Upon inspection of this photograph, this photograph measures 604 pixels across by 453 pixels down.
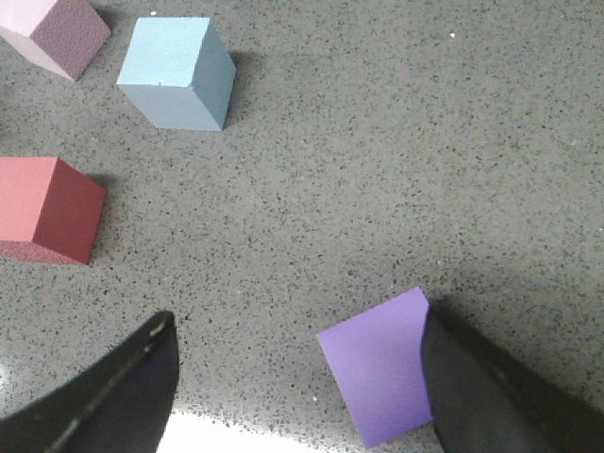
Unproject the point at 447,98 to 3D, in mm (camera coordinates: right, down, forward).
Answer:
(112, -88, 350)

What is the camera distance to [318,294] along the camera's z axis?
31.7 cm

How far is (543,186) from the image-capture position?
31.4 cm

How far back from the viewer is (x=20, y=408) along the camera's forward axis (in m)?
0.33

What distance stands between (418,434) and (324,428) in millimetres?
56

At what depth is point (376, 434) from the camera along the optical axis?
0.742ft

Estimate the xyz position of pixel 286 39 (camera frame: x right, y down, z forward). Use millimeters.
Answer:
(-11, -151, 399)

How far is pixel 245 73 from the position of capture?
39.4cm

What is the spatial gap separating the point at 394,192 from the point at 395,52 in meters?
0.12

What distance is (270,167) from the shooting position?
0.36m

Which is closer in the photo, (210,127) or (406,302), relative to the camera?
(406,302)

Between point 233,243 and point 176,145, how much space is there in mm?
101

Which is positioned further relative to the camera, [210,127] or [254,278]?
[210,127]

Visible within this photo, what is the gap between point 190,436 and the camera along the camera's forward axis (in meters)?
0.30

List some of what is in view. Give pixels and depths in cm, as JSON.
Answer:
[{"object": "purple cube", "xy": [383, 377], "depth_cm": 23.4}]

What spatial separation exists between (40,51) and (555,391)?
44.1 centimetres

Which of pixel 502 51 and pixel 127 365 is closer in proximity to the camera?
pixel 127 365

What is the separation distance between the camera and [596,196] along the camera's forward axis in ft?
1.00
